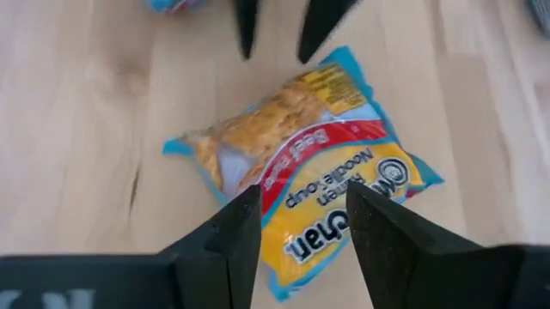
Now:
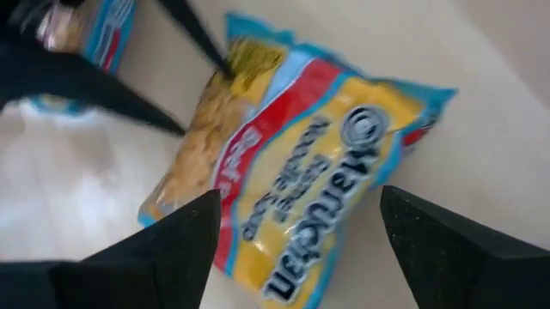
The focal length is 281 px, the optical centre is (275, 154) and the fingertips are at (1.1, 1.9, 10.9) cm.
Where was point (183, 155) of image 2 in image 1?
[258, 117]
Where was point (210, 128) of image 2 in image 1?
[292, 110]
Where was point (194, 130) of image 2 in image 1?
[277, 103]
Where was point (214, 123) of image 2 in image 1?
[296, 108]
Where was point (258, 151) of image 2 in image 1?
[321, 149]
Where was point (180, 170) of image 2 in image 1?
[250, 127]
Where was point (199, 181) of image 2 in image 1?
[267, 145]
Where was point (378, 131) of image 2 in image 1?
[404, 179]
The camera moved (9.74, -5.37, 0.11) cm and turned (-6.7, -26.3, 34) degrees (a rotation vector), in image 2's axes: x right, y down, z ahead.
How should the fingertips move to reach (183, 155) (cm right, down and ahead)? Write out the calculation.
In image 1: (258, 117)
Lens distortion: small
With the camera's turn undone = (258, 117) rotated by (6.7, 26.3, -34) degrees = (356, 59)
Shift in x = 356 − 183 = 173 px
Pixels from centre = 356 − 275 = 81 px
Depth = (focal length × move right − pixels from centre × move ahead) / shift = (281 × 9.74 − 81 × 0.11) / 173 = (2736.94 − 8.91) / 173 = 2728.03 / 173 = 15.8 cm
Right of the camera = (x − centre x) × depth / focal length = (183 − 275) × 15.8 / 281 = -5.2 cm
Down from the camera = (y − centre y) × depth / focal length = (155 − 154) × 15.8 / 281 = 0.1 cm
From the fingertips = (right, down, depth) − fingertips = (-5.2, 0.1, 15.8) − (1.1, 1.9, 10.9) = (-6.3, -1.8, 4.9) cm
If I closed now, would that point be between the fingertips? no
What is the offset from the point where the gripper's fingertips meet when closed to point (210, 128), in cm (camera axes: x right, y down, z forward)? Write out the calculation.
In image 1: (292, 110)
Lens distortion: small
With the camera's turn undone = (292, 110) rotated by (6.7, 26.3, -34) degrees = (385, 26)
Shift in x = 385 − 210 = 175 px
Pixels from centre = 385 − 275 = 110 px
Depth = (focal length × move right − pixels from centre × move ahead) / shift = (281 × 9.74 − 110 × 0.11) / 175 = (2736.94 − 12.1) / 175 = 2724.84 / 175 = 15.6 cm
Right of the camera = (x − centre x) × depth / focal length = (210 − 275) × 15.6 / 281 = -3.6 cm
Down from the camera = (y − centre y) × depth / focal length = (128 − 154) × 15.6 / 281 = -1.4 cm
From the fingertips = (right, down, depth) − fingertips = (-3.6, -1.4, 15.6) − (1.1, 1.9, 10.9) = (-4.7, -3.3, 4.7) cm
If I closed now, would that point be between the fingertips? no
